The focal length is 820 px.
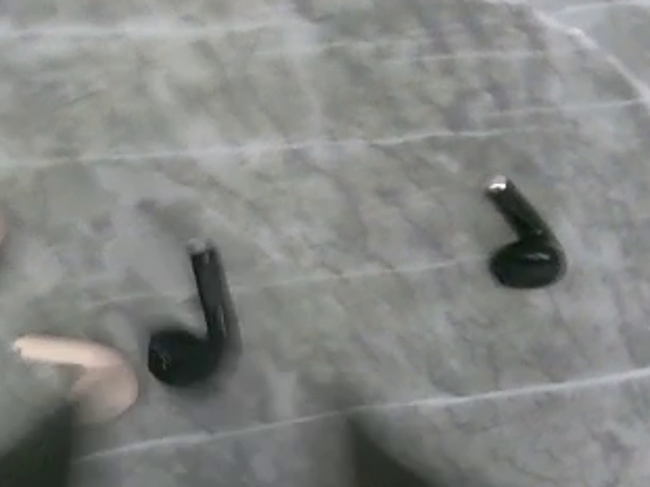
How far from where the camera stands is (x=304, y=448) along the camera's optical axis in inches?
8.87

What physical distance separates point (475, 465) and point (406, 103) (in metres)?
0.11

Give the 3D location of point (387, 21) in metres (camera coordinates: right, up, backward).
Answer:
(0.015, 0.053, -0.206)

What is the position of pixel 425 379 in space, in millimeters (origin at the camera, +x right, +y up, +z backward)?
(28, -38, -232)

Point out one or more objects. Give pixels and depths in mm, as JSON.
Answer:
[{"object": "white earbud", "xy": [86, 375], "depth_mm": 202}, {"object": "black earbud", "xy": [184, 356], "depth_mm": 208}]

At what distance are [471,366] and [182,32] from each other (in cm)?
12.0

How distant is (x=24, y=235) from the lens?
190 mm

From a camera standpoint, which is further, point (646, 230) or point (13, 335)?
point (646, 230)

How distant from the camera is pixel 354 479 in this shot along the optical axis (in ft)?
0.76

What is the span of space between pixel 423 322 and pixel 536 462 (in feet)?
0.20

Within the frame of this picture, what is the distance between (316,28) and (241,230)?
0.05 meters

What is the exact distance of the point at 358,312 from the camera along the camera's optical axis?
221 mm

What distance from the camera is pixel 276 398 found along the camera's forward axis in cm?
21.9

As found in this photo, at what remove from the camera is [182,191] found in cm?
19.9

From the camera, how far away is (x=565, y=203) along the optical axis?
0.23 meters

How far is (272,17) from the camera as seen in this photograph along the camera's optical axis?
0.20 meters

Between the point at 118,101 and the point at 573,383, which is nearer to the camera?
the point at 118,101

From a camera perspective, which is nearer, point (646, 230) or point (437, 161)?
point (437, 161)
